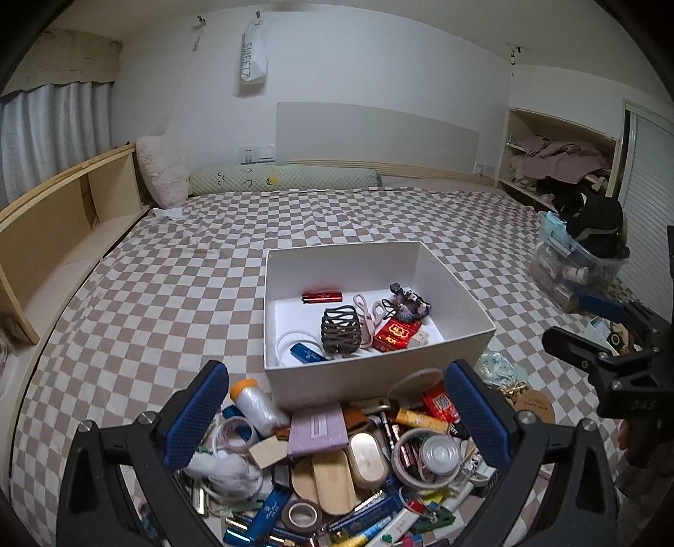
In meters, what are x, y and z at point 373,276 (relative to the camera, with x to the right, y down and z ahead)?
(0.080, -0.026, 0.534)

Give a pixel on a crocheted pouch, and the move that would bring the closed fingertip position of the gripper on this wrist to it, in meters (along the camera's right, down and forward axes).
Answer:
[407,304], offset (0.138, -0.006, 0.345)

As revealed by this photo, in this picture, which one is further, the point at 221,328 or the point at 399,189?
the point at 399,189

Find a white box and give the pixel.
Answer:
(381, 354)

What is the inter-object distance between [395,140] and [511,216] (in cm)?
69.9

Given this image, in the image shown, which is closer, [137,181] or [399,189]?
[137,181]

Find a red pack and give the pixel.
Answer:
(396, 333)

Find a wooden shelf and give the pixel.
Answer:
[63,219]

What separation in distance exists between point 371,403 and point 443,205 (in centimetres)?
97.4

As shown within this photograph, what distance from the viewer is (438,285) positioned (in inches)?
18.01

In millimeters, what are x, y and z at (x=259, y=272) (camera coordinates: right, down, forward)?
(-177, -38, 594)

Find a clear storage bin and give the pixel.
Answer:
(569,269)

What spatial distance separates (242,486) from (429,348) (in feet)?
0.854

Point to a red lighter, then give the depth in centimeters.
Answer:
[321, 297], 52.1 centimeters

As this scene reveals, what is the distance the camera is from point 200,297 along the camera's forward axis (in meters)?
0.504

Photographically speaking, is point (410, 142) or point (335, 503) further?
point (410, 142)

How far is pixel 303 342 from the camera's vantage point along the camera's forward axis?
435 millimetres

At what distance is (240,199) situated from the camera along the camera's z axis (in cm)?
96.1

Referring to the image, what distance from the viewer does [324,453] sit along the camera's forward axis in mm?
248

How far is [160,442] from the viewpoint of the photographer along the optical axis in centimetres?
5.8

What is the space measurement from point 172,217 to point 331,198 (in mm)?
626

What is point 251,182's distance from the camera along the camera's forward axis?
1.022 metres

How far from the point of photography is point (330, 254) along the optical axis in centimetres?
48.5
